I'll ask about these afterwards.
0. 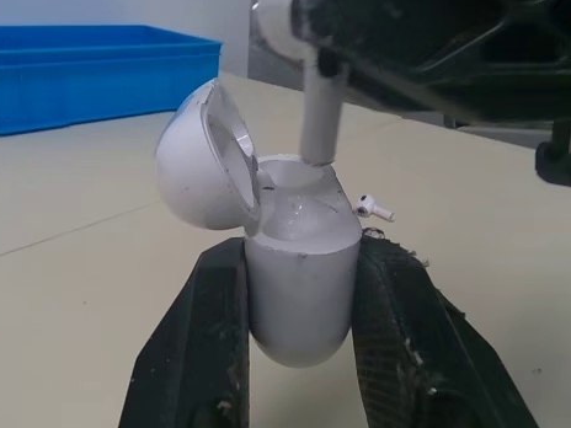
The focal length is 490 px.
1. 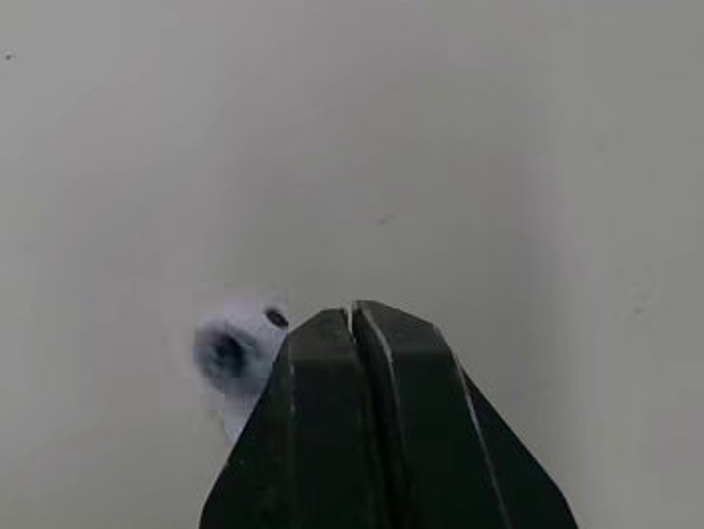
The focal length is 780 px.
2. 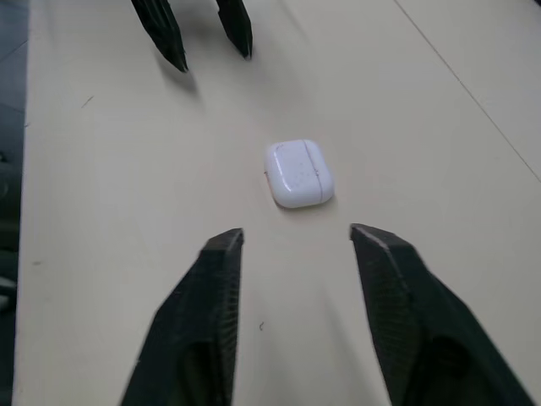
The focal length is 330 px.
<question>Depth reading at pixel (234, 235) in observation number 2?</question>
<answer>around 90 mm</answer>
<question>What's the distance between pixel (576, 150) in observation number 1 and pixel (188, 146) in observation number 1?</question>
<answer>around 64 mm</answer>
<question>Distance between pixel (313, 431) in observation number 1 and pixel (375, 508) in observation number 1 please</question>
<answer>around 9 mm</answer>
